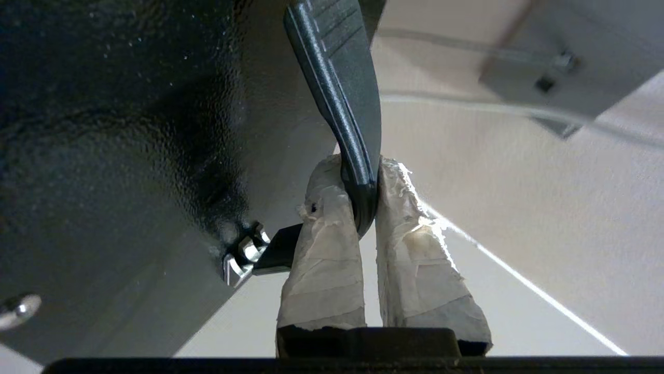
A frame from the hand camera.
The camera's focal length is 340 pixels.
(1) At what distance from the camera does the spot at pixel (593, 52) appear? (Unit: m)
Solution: Close to 0.24 meters.
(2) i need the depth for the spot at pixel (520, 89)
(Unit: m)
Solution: Its depth is about 0.29 meters.
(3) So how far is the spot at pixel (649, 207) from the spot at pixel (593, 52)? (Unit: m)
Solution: About 0.15 meters.
